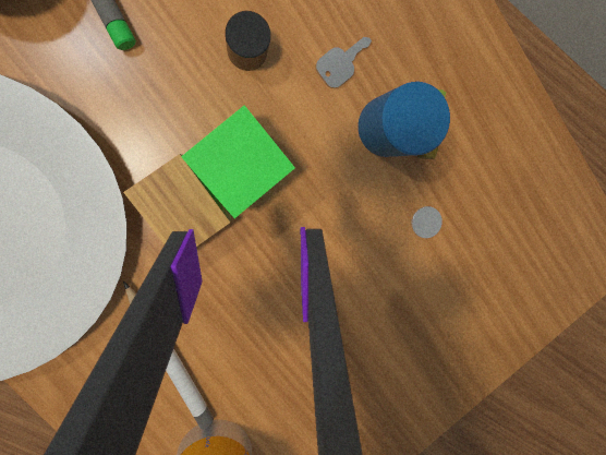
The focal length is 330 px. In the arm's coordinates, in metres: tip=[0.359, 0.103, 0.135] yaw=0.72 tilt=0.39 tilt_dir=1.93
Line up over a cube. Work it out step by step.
Cube: at (238, 162)
Spot straight below the gripper: (244, 209)
Gap right in the picture: about -0.004 m
Gap up in the picture: about 0.033 m
Picture right, in the arm's axes = (cos(yaw), sin(yaw)) = (cos(0.72), sin(0.72)) = (0.752, 0.659)
Picture up, in the arm's axes = (-sin(yaw), cos(yaw)) = (-0.659, 0.752)
Move = gap right * picture right + gap up * picture up = -0.004 * (0.752, 0.659) + 0.033 * (-0.659, 0.752) = (-0.025, 0.022) m
Goal = tip + move = (0.359, 0.103) + (-0.025, 0.022) = (0.334, 0.125) m
Length of the move = sqrt((-0.025)^2 + 0.022^2) = 0.033 m
Lined up already (within 0.02 m)? 0.033 >= 0.02, so no
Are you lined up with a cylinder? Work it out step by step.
Cylinder: at (247, 39)
Spot straight below the gripper: (244, 209)
Gap right in the picture: about 0.004 m
Gap up in the picture: about 0.105 m
Picture right, in the arm's axes = (cos(yaw), sin(yaw)) = (cos(0.72), sin(0.72)) = (0.752, 0.659)
Picture up, in the arm's axes = (-sin(yaw), cos(yaw)) = (-0.659, 0.752)
Move = gap right * picture right + gap up * picture up = 0.004 * (0.752, 0.659) + 0.105 * (-0.659, 0.752) = (-0.066, 0.082) m
Goal = tip + move = (0.359, 0.103) + (-0.066, 0.082) = (0.293, 0.185) m
Length of the move = sqrt((-0.066)^2 + 0.082^2) = 0.105 m
Lined up (within 0.02 m)? 0.105 >= 0.02, so no
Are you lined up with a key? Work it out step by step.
Key: at (339, 63)
Spot straight below the gripper: (244, 209)
Gap right in the picture: about 0.069 m
Gap up in the picture: about 0.101 m
Picture right, in the arm's axes = (cos(yaw), sin(yaw)) = (cos(0.72), sin(0.72)) = (0.752, 0.659)
Picture up, in the arm's axes = (-sin(yaw), cos(yaw)) = (-0.659, 0.752)
Move = gap right * picture right + gap up * picture up = 0.069 * (0.752, 0.659) + 0.101 * (-0.659, 0.752) = (-0.015, 0.121) m
Goal = tip + move = (0.359, 0.103) + (-0.015, 0.121) = (0.344, 0.224) m
Length of the move = sqrt((-0.015)^2 + 0.121^2) = 0.122 m
Lined up (within 0.02 m)? 0.122 >= 0.02, so no
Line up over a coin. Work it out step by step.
Coin: at (426, 222)
Spot straight below the gripper: (244, 209)
Gap right in the picture: about 0.136 m
Gap up in the picture: about -0.014 m
Picture right, in the arm's axes = (cos(yaw), sin(yaw)) = (cos(0.72), sin(0.72)) = (0.752, 0.659)
Picture up, in the arm's axes = (-sin(yaw), cos(yaw)) = (-0.659, 0.752)
Move = gap right * picture right + gap up * picture up = 0.136 * (0.752, 0.659) + (-0.014) * (-0.659, 0.752) = (0.111, 0.079) m
Goal = tip + move = (0.359, 0.103) + (0.111, 0.079) = (0.470, 0.182) m
Length of the move = sqrt(0.111^2 + 0.079^2) = 0.136 m
Lined up already (within 0.02 m)? 0.136 >= 0.02, so no
